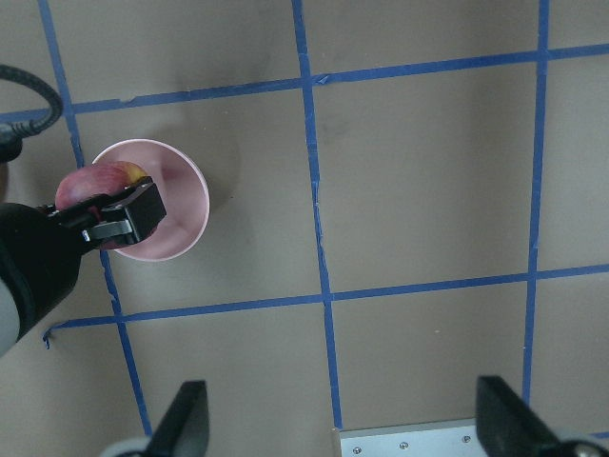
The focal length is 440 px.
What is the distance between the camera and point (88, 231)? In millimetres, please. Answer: 294 mm
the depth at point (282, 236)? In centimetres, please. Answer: 48.8 cm
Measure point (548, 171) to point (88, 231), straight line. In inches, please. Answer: 17.6 in
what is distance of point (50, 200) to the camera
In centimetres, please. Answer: 47.5 cm
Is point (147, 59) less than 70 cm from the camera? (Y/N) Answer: Y
